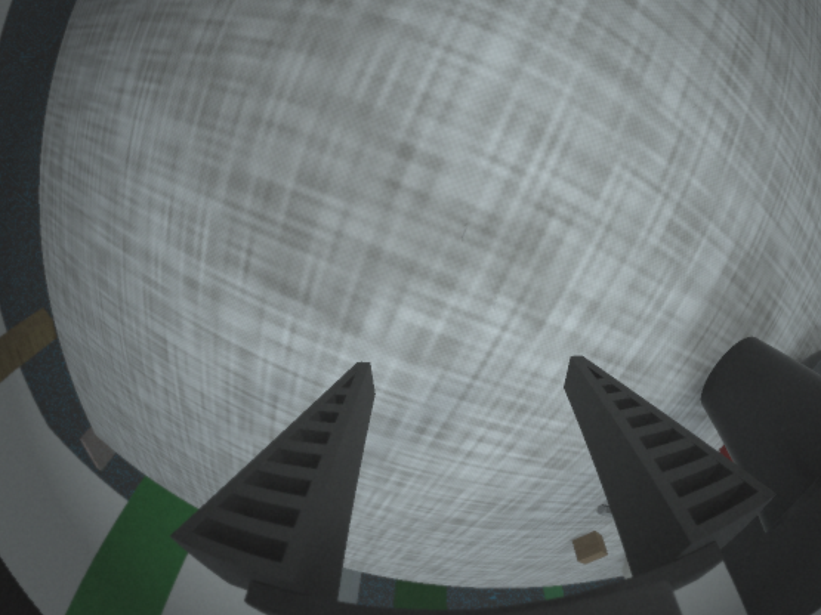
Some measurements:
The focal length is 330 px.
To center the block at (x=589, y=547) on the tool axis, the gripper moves 0.123 m right and 0.231 m down.
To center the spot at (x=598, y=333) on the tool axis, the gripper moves 0.060 m right and 0.001 m up.
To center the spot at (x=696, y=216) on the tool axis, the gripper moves 0.104 m right and 0.057 m up.
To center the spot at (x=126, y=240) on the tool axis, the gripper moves 0.183 m left and 0.050 m up.
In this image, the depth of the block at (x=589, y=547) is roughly 0.203 m.
